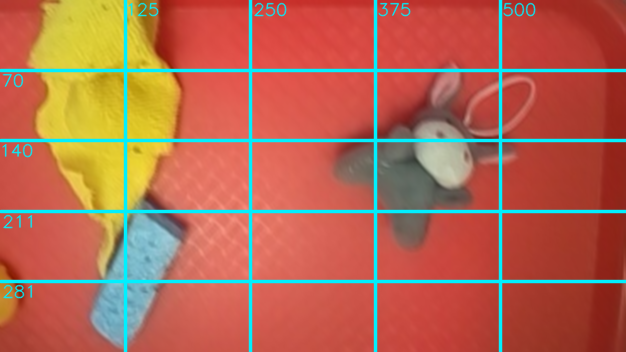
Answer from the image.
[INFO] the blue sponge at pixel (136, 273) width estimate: 26 millimetres
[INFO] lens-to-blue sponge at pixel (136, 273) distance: 272 millimetres
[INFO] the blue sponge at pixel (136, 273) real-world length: 68 millimetres
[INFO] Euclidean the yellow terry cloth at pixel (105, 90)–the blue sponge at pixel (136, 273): 90 millimetres
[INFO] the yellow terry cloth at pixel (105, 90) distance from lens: 253 millimetres
